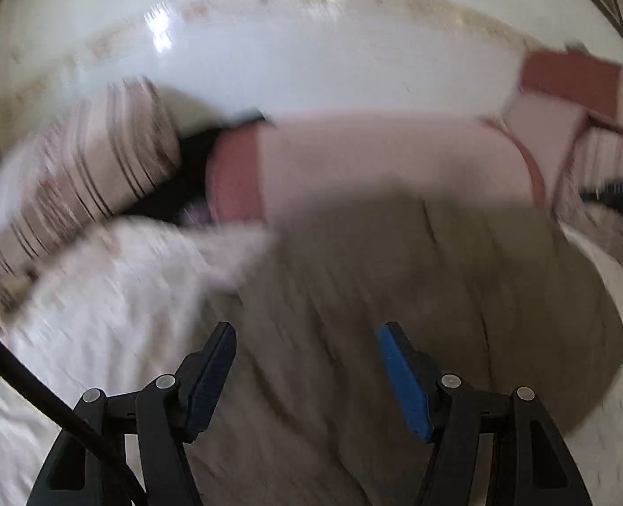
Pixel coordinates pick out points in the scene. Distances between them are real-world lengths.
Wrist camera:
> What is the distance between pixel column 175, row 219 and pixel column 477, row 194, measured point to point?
around 25 inches
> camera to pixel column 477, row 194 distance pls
around 19 inches
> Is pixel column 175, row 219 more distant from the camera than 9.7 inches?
yep
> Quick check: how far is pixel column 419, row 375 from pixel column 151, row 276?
around 17 inches
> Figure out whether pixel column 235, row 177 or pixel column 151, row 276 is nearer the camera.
pixel column 151, row 276
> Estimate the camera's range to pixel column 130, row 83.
around 17 inches
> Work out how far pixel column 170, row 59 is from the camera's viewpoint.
around 20 inches
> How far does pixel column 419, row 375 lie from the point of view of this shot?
around 3 inches
